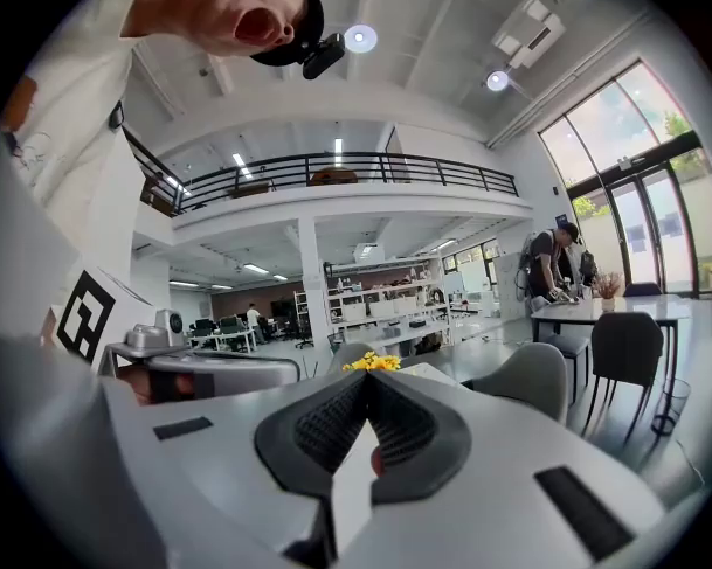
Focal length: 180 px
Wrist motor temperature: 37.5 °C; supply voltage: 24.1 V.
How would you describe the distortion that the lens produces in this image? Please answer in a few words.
Strong fisheye distortion, with dark corners.

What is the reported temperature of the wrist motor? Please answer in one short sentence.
The reported temperature of the wrist motor is 37.5 °C.

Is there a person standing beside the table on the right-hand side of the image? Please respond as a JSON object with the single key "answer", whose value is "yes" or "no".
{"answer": "yes"}

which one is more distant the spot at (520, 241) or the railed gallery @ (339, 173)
The farther one is the spot at (520, 241).

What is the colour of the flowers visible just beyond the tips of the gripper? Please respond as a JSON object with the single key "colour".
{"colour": "yellow"}

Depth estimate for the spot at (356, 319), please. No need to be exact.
It's roughly 2.6 metres from the lens.

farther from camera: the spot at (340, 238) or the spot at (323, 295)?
The spot at (340, 238) is farther.

